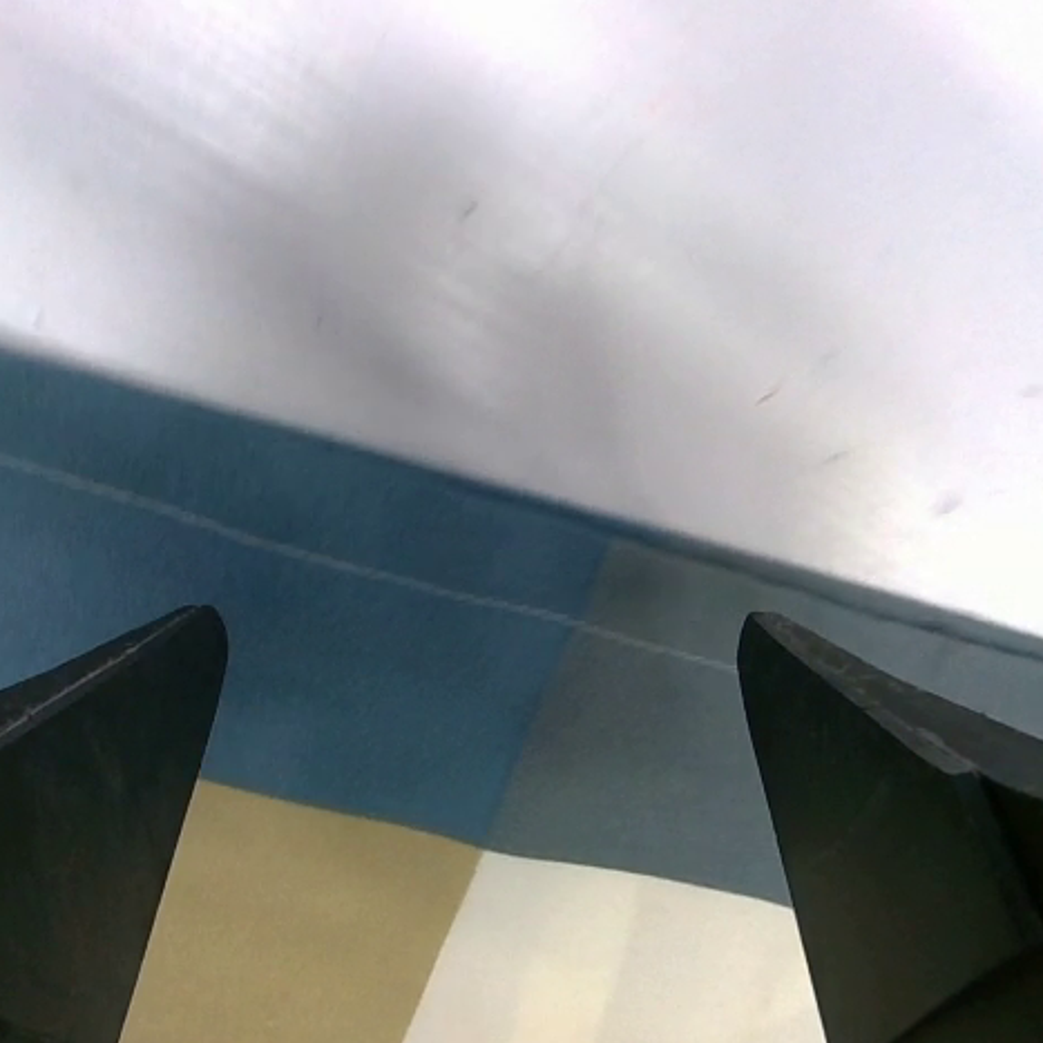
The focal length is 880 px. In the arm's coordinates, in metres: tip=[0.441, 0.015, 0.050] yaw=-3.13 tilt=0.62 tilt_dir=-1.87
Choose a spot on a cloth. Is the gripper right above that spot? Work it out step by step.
Cloth: pixel (257, 626)
Spot straight below the gripper: (456, 571)
Offset right in the picture: about -0.040 m
Offset up in the picture: about -0.010 m
Picture right, in the arm's axes = (cos(yaw), sin(yaw)) = (cos(-3.13), sin(-3.13)) = (-1.000, -0.012)
Picture up, in the arm's axes = (-sin(yaw), cos(yaw)) = (0.012, -1.000)
Move = offset right * picture right + offset up * picture up = -0.040 * (-1.000, -0.012) + (-0.010) * (0.012, -1.000) = (0.040, 0.010) m
New position = tip + move = (0.441, 0.015) + (0.040, 0.010) = (0.481, 0.025) m
Distance to move = sqrt(0.040^2 + 0.010^2) = 0.041 m
Lined up (within 0.02 m)? 0.041 >= 0.02, so no
